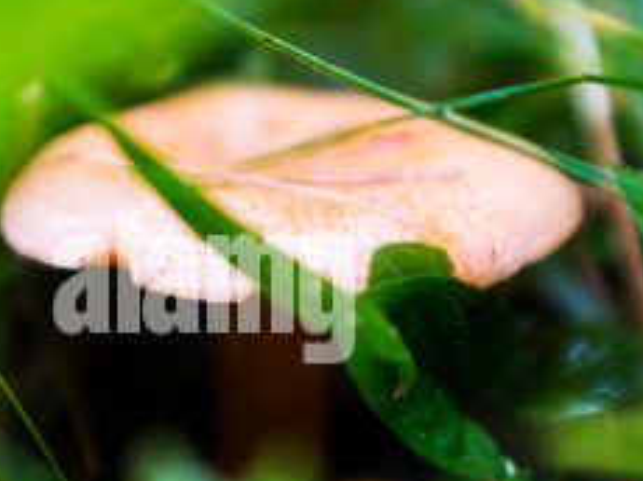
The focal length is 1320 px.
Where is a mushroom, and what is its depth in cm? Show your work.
Location: (286, 197)
Opposite edges: (6, 202), (577, 197)
Apparent span = sqrt((577 - 6)^2 + (202 - 197)^2) = 571 px
Actual span ≈ 7.5 cm
Depth = focal length * actual span / apparent span = 1320 * 7.5 / 571 = 17.3 cm
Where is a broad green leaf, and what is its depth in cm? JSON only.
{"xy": [406, 261], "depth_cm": 15.6}
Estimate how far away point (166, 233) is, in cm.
16.4
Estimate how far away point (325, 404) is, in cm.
23.6
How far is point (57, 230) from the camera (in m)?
0.17
